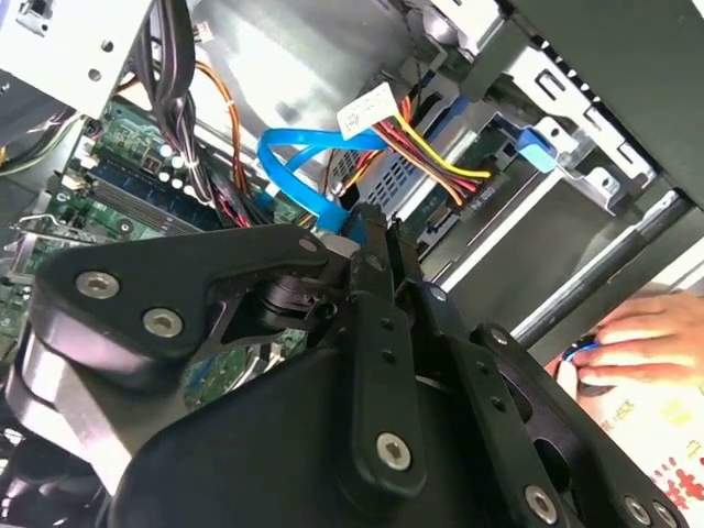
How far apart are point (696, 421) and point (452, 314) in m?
0.59

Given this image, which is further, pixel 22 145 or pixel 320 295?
pixel 22 145

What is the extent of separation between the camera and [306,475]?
0.06 metres

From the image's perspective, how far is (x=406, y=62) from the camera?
284mm

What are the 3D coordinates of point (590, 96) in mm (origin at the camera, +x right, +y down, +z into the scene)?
(83, -57, 148)

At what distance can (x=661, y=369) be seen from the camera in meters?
0.40

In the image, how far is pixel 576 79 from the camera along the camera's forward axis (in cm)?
14.5

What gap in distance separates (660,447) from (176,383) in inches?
26.09

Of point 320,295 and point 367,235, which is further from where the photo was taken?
point 367,235

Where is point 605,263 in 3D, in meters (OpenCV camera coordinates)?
(0.113, 0.001, 0.191)

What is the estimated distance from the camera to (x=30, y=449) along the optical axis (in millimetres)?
300

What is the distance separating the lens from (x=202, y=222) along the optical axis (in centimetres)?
30.0

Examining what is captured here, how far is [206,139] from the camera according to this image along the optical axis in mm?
298

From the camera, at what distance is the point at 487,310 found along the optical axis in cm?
24.3

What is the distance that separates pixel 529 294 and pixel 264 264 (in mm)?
164
